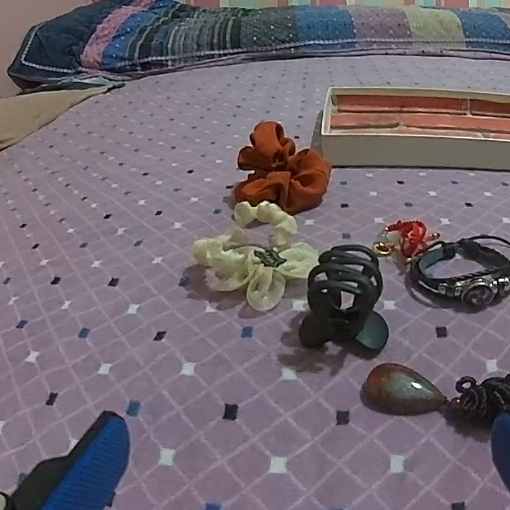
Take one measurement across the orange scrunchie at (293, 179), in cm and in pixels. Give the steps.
Physical size ~ 8.0 cm
Opposite edges: (238, 158), (329, 177)
Size in pixels = sqrt((329 - 238)**2 + (177 - 158)**2) = 93 px
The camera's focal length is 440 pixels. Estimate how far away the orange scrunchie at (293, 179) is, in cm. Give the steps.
Depth = focal length * physical size / size in pixels = 440 * 8.0 / 93 = 37.8 cm
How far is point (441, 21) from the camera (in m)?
1.101
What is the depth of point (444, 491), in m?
0.169
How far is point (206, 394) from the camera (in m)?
0.212
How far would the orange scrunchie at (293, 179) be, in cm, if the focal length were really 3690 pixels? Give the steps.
Depth = focal length * physical size / size in pixels = 3690 * 8.0 / 93 = 317.4 cm
